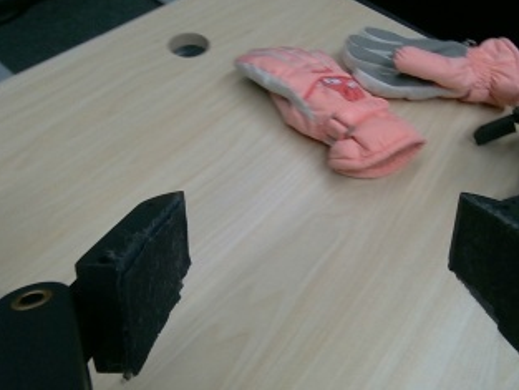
> How much length does the glove at (329, 108) have?
Options: 111 centimetres | 18 centimetres | 33 centimetres | 60 centimetres
18 centimetres
